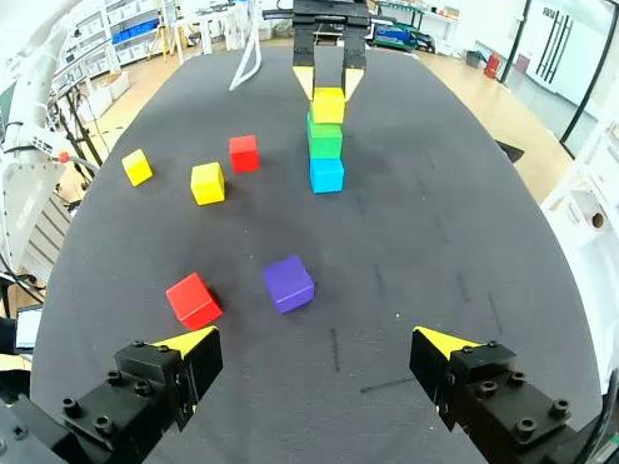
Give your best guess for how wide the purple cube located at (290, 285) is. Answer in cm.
I'd put it at 3.0 cm.
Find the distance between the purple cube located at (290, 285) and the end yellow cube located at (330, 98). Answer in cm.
approx 18.0 cm
